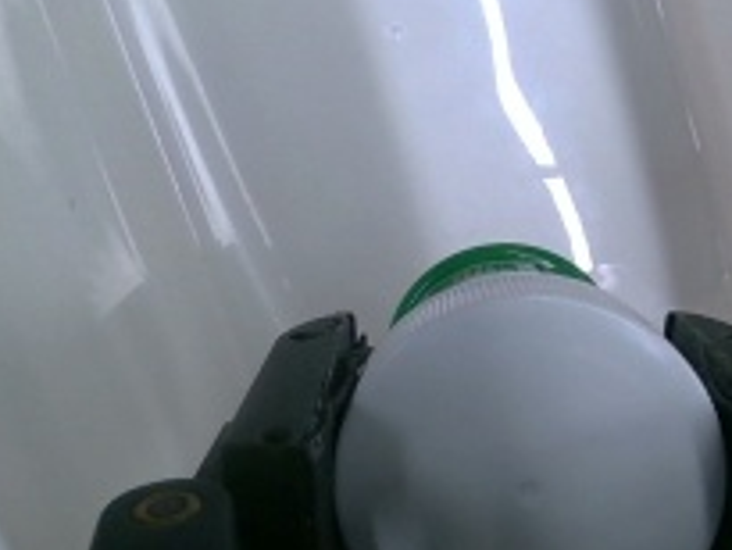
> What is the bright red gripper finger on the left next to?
The gripper finger on the left is dark, not bright red, and it is next to a round pale lid.
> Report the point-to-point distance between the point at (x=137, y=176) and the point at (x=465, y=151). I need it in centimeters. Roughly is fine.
about 10cm
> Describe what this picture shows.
Dark gripper fingers are on either side of a round container with a pale, ridged-edge lid and a bit of green showing behind it, above a shiny light-coloured surface with bright reflections.
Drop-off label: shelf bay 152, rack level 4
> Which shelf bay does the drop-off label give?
The label gives shelf bay 152.
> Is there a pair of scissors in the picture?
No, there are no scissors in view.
